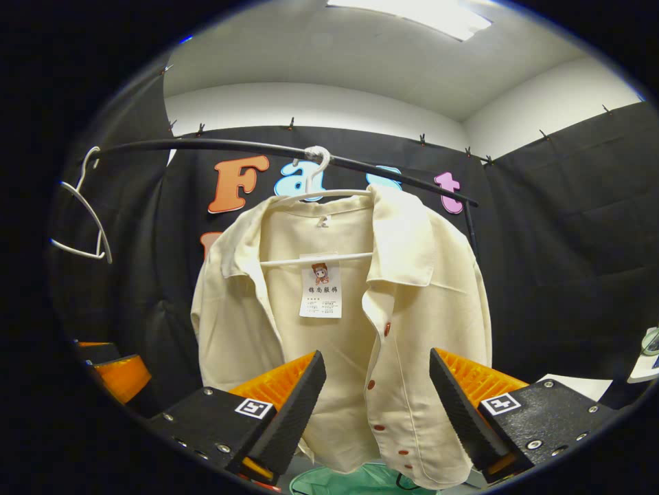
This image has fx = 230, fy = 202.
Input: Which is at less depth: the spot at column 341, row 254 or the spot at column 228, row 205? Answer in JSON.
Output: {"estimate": "spot at column 341, row 254"}
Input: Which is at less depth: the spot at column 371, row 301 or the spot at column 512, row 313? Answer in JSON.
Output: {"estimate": "spot at column 371, row 301"}
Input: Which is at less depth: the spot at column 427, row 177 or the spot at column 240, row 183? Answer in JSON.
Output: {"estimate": "spot at column 240, row 183"}
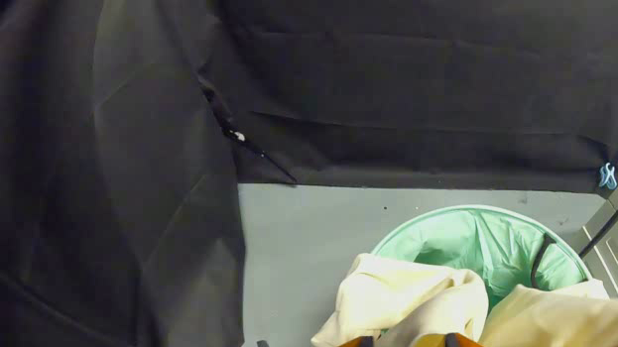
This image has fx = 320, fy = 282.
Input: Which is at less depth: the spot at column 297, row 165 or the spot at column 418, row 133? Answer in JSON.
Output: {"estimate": "spot at column 418, row 133"}
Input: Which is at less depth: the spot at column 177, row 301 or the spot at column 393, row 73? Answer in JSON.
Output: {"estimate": "spot at column 177, row 301"}
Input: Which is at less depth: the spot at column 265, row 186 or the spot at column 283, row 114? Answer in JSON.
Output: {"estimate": "spot at column 283, row 114"}
